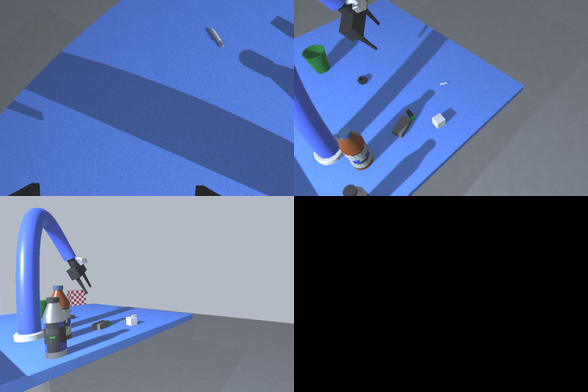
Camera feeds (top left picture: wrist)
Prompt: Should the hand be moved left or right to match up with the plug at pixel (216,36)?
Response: right

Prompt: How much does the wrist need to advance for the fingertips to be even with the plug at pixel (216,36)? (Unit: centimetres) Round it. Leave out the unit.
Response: 18

